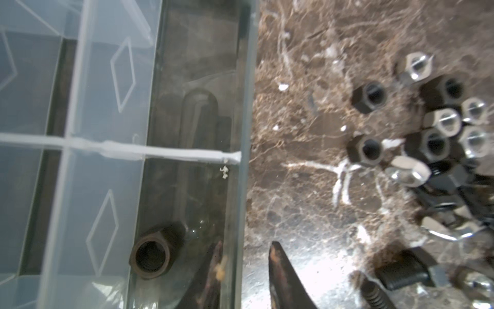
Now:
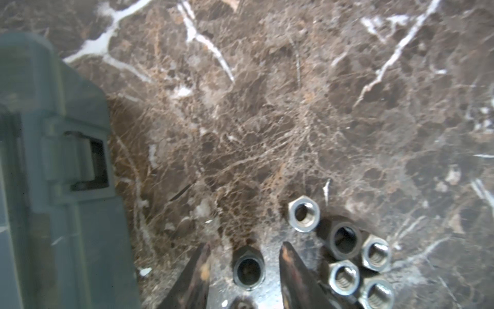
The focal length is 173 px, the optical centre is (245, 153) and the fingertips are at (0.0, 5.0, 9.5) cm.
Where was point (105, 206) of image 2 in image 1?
out of view
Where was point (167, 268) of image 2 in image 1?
[300, 89]
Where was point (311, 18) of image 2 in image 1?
out of view
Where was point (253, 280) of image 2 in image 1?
[378, 102]
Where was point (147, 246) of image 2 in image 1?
[286, 68]
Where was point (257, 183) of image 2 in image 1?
[375, 42]
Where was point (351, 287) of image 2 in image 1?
[453, 130]
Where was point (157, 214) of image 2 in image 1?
[295, 46]
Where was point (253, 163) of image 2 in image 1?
[373, 27]
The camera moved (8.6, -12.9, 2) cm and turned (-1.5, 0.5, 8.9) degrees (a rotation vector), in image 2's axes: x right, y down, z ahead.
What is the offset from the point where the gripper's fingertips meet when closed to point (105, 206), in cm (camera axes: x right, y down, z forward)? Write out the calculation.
In image 1: out of view, so can't triangulate
Depth ≈ 9.3 cm
Right of the camera = (x - centre x) * depth / focal length = (105 - 245) * 9.3 / 173 = -7.5 cm
Down from the camera = (y - centre y) * depth / focal length = (206 - 153) * 9.3 / 173 = 2.8 cm
From the fingertips = (right, down, depth) - fingertips = (-7.5, 2.8, 9.3) - (0.0, 5.0, 9.5) = (-7.5, -2.2, -0.2) cm
Between the fingers? no
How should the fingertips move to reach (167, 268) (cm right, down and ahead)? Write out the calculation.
In image 1: (300, 89)
Lens distortion: small
Without the rotation = (300, 89) rotated by (1.5, -0.5, -8.9) degrees = (288, 76)
Shift in y = 76 - 268 = -192 px
Pixels from centre = 76 - 153 = -77 px
Depth = (focal length * move down - pixels from centre * move ahead) / shift = (173 * (-12.9) - (-77) * 2) / (-192) = (-2231.7 - (-154)) / (-192) = -2077.7 / (-192) = 10.8 cm
Right of the camera ≈ -4.8 cm
Down from the camera ≈ 6.7 cm
From the fingertips = (right, down, depth) - fingertips = (-4.8, 6.7, 10.8) - (0.0, 5.0, 9.5) = (-4.8, 1.7, 1.3) cm
Between the fingers? no
